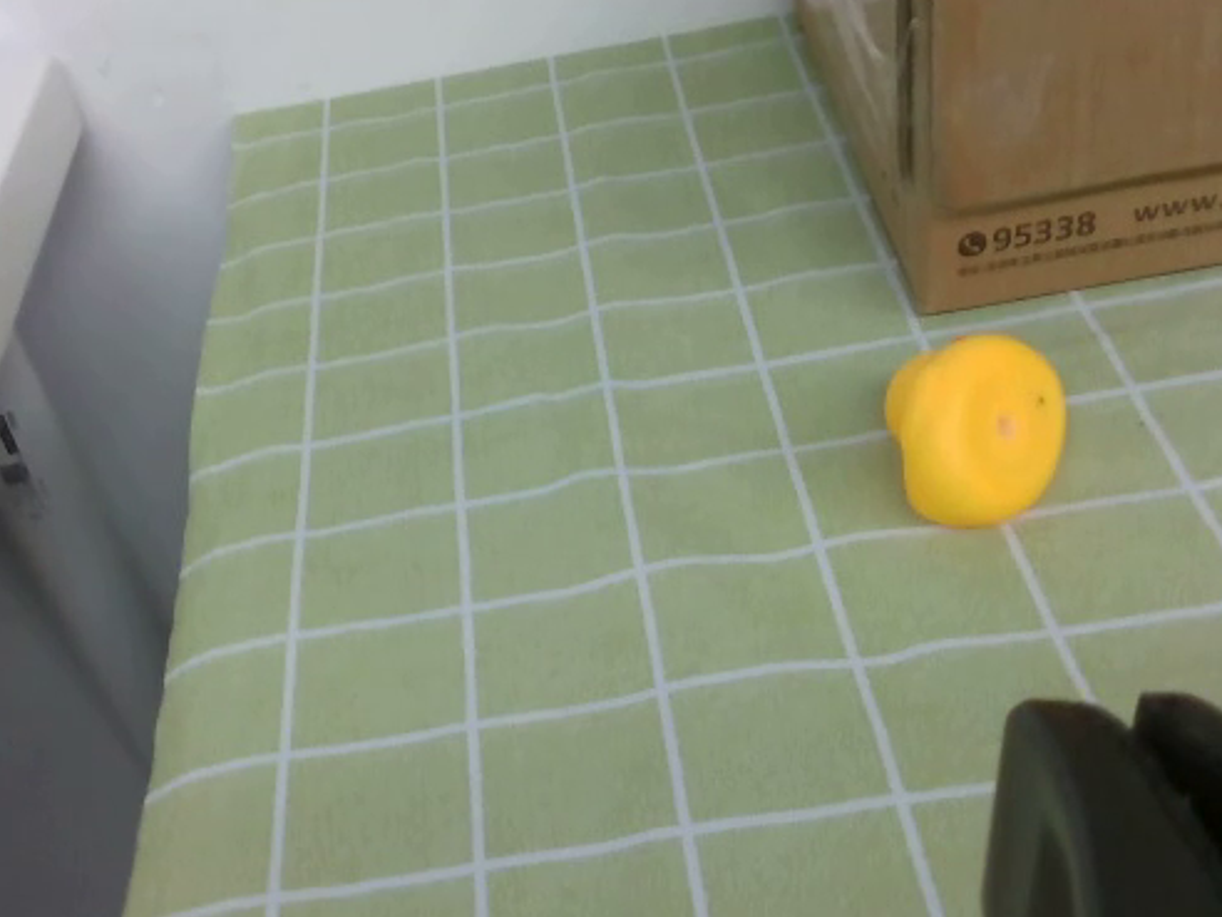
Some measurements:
<question>Width of the yellow duck toy near 974,428 please.</question>
<answer>4.6 cm</answer>
<question>How far away from the viewer does the yellow duck toy near 974,428 sit?</question>
<answer>37.8 cm</answer>
